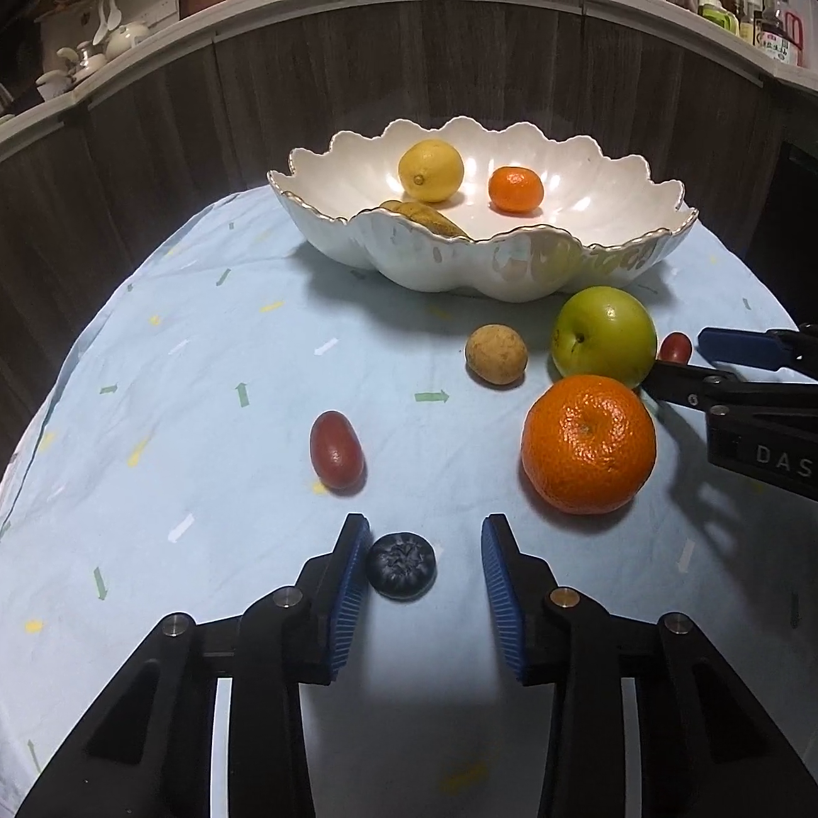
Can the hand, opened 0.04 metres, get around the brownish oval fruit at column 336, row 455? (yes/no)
Yes.
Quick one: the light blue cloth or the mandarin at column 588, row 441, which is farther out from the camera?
The light blue cloth, I'd say.
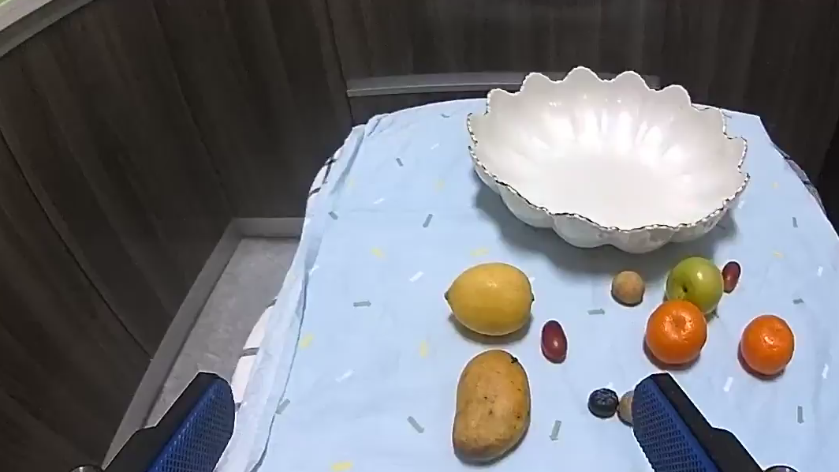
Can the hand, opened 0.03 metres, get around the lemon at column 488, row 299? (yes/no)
No.
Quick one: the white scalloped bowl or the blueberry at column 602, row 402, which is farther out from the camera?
The white scalloped bowl, I'd say.
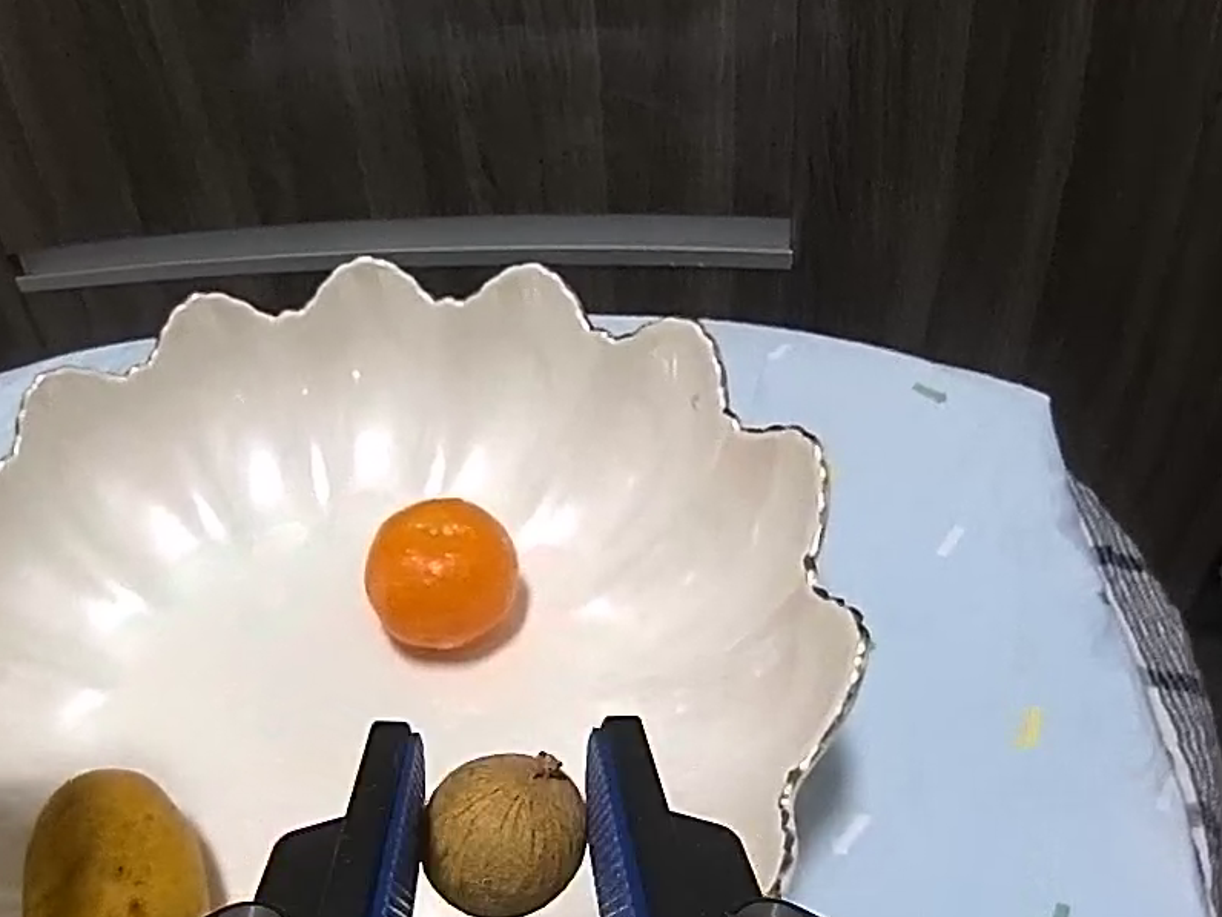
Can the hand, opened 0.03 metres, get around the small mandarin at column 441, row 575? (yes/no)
No.
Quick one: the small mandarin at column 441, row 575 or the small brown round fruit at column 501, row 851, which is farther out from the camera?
The small mandarin, I'd say.
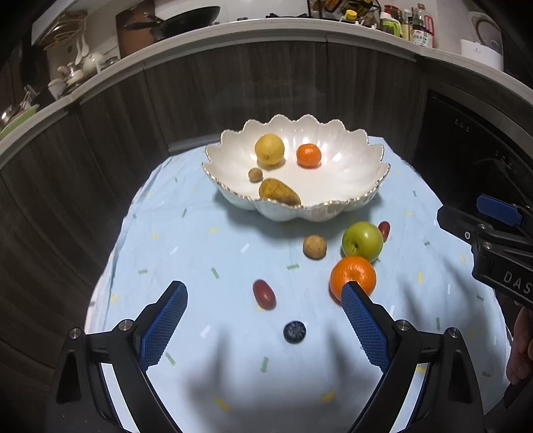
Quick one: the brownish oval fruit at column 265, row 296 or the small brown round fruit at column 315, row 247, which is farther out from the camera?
The small brown round fruit, I'd say.
